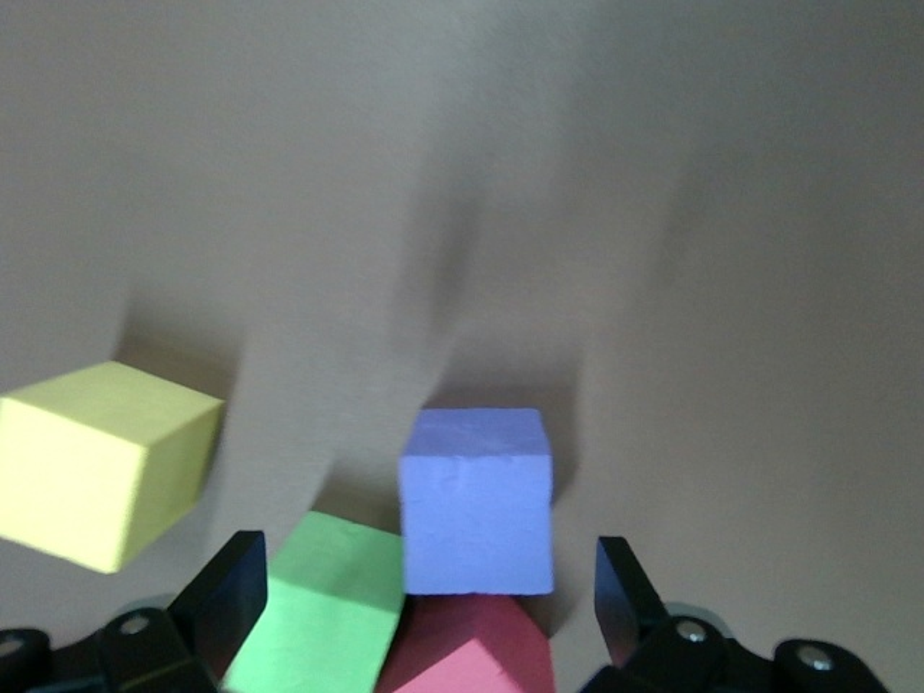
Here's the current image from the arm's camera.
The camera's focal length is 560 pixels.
From where the fingers are now, what move reaches the pink block located at (464,643)? Give all three directions. (in centimetres) Reply in plain English.
=> To get to the pink block located at (464,643): 0.9 cm to the right, 6.4 cm down and 6.1 cm forward.
Please report the left/right offset of the green block located at (322,634) from the gripper. (in centimetres) Tell me briefly.
=> 4.9 cm to the left, approximately.
How much should the hand move in the plane perpendicular to the gripper's axis to point right at the yellow block located at (107,441) in centimetres? Tell me briefly.
=> 12.8 cm to the left and 2.4 cm up.
Follow the gripper's pointing line: does it get within 4 cm of the purple block located at (477,465)?
=> Yep.
Is the yellow block located at (107,441) still farther away than 13 cm along the line the tool tip is pointing?
=> Nope.
